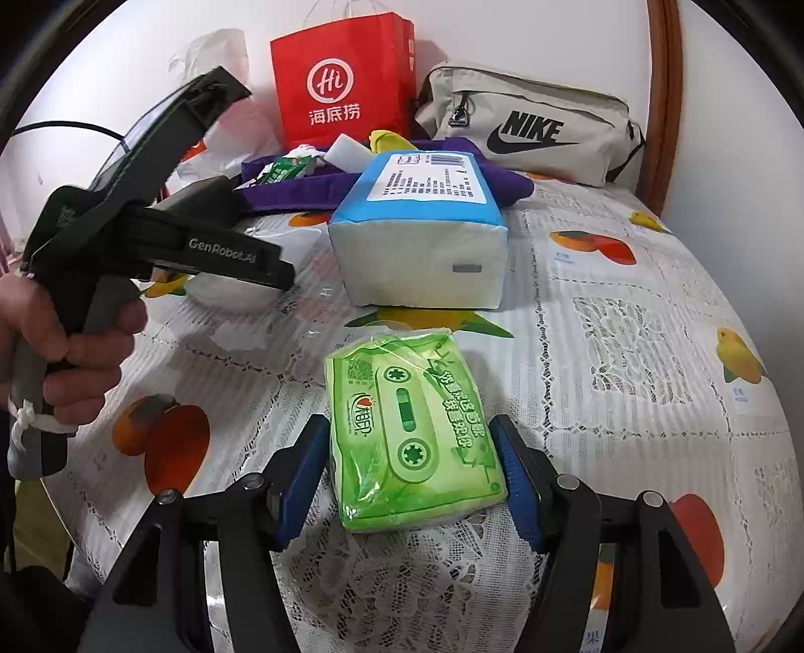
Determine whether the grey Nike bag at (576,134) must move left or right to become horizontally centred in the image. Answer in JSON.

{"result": "left"}

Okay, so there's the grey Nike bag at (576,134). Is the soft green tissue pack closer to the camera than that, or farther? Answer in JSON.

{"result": "closer"}

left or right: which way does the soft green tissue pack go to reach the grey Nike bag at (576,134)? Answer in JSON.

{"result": "right"}

